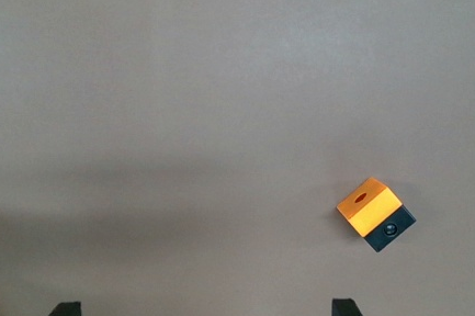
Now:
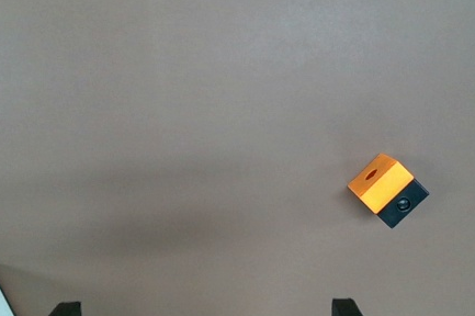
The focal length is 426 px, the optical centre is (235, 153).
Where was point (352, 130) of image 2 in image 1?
[345, 152]
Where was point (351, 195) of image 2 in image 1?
[340, 217]
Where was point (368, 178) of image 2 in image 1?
[357, 201]
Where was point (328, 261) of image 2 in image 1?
[312, 280]
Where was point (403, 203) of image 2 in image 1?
[390, 228]
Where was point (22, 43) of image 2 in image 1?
[22, 43]
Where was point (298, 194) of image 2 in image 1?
[288, 212]
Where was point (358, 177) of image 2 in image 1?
[347, 199]
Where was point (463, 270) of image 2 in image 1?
[443, 296]
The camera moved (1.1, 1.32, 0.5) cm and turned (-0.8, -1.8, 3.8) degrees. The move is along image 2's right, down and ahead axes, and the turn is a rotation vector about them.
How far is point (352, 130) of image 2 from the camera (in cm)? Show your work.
Match in image 1: (345, 152)
Lens distortion: small
Corrected for the turn = (345, 152) rotated by (0.8, 1.8, -3.8) degrees = (359, 138)
Disparity in y = 138 − 130 = 8 px, too small to triangulate
Depth by eye ≈ 63.5 cm
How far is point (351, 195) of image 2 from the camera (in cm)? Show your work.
Match in image 1: (340, 217)
Lens distortion: small
Corrected for the turn = (340, 217) rotated by (0.8, 1.8, -3.8) degrees = (358, 204)
Disparity in y = 204 − 195 = 9 px, too small to triangulate
Depth by eye ≈ 65.2 cm
